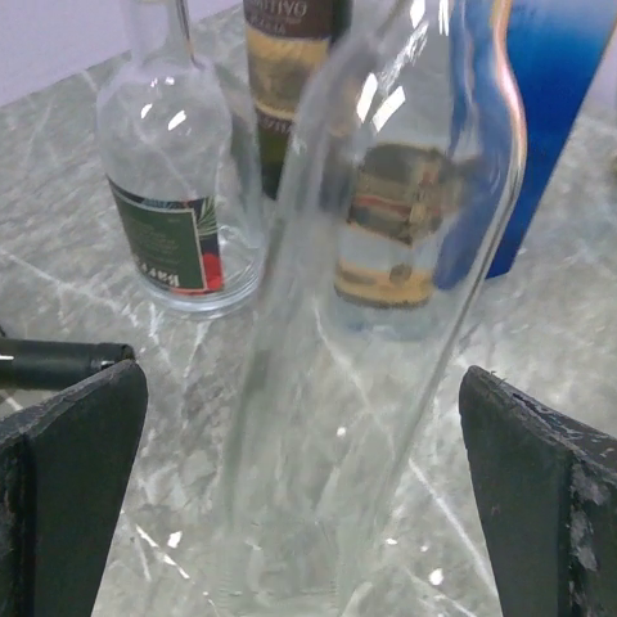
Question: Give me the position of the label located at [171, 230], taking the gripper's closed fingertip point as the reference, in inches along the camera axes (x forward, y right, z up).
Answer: [6.8, -3.2, 2.5]

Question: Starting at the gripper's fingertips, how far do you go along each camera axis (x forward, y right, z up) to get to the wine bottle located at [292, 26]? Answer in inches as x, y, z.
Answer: [8.0, -0.5, 7.8]

